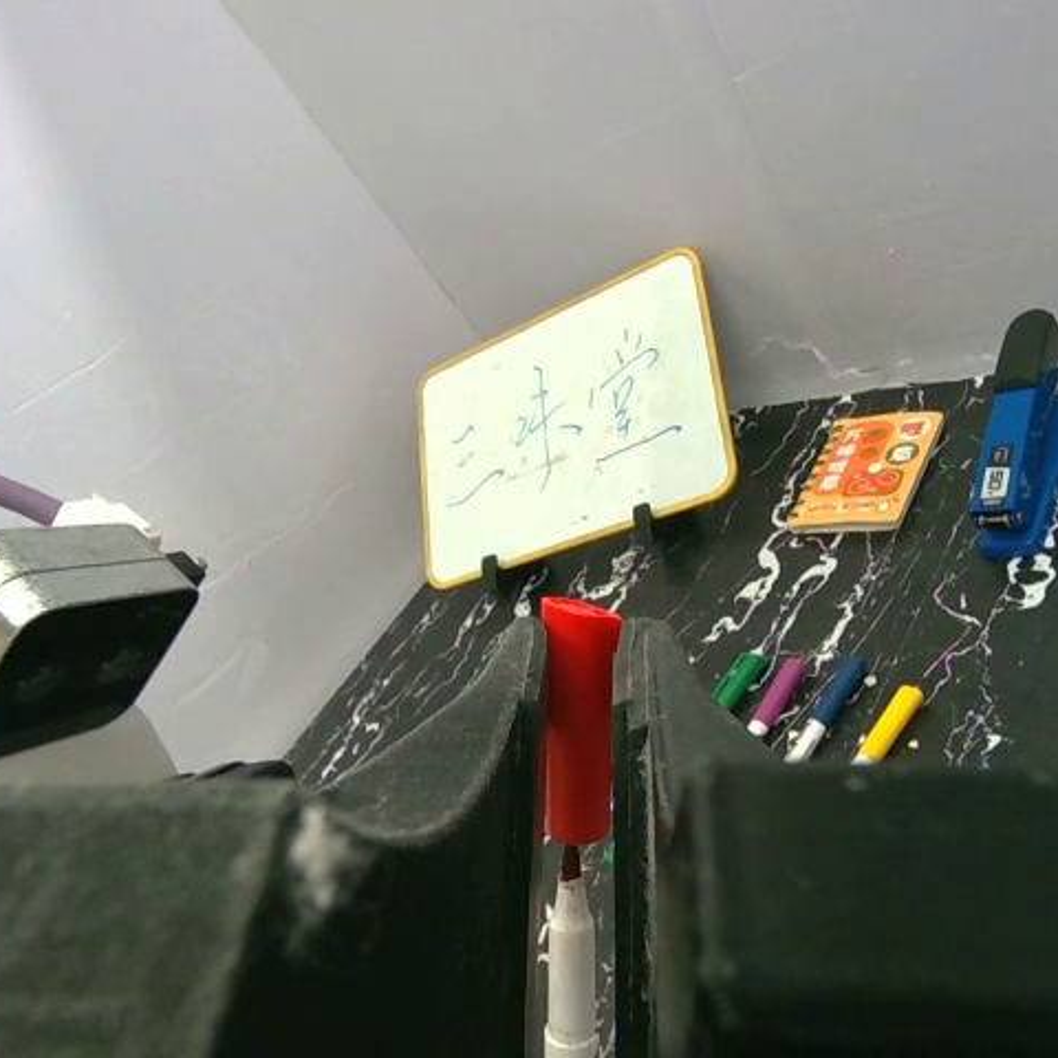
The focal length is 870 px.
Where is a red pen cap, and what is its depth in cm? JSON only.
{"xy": [583, 633], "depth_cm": 14.1}
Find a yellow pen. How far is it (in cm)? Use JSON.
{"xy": [907, 699], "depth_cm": 41.5}
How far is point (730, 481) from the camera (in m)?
0.61
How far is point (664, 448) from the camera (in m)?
0.64
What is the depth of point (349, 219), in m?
0.81
